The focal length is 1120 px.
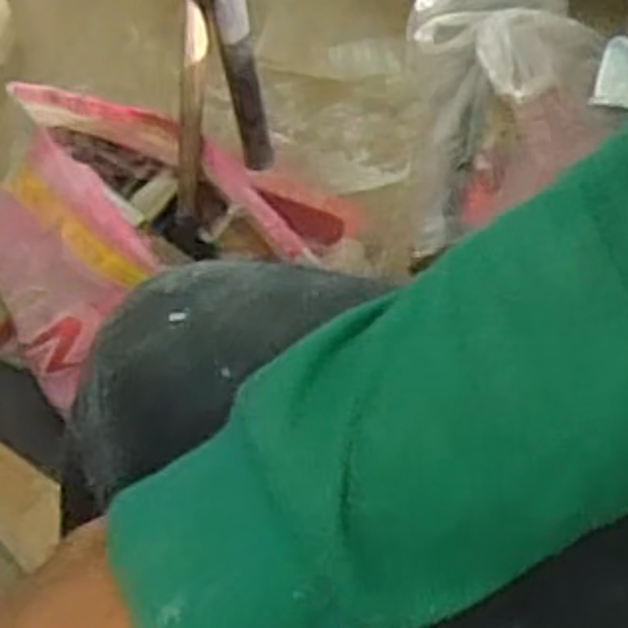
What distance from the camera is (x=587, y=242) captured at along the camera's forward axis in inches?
11.62

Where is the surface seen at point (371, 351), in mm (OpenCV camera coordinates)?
(16, 10, 310)

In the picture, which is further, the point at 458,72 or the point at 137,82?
the point at 137,82

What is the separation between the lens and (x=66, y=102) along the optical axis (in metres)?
1.00

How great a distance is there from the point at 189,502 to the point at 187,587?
2.2 centimetres

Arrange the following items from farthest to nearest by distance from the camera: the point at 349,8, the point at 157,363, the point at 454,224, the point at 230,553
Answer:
the point at 349,8 > the point at 454,224 > the point at 157,363 > the point at 230,553

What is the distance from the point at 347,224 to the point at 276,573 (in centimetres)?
77.6

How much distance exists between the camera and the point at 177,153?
1020 mm

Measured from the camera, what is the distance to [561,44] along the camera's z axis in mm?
816

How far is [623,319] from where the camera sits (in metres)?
0.29

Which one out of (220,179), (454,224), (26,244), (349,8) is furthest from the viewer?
(349,8)

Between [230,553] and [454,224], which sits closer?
[230,553]

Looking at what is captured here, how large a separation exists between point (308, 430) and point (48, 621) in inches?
3.22

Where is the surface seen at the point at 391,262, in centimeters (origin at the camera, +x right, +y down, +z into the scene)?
(7.3, -4.9, 104.9)

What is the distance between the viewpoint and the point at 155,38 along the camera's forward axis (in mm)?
1305

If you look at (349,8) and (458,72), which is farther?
(349,8)

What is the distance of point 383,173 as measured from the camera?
3.781ft

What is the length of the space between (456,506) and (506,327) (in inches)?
1.93

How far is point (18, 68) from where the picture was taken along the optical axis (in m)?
1.26

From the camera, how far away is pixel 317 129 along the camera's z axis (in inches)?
46.84

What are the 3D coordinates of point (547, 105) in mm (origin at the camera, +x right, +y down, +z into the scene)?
(163, -145, 763)

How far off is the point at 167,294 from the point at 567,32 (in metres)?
0.49

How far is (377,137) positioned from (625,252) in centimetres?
91.2
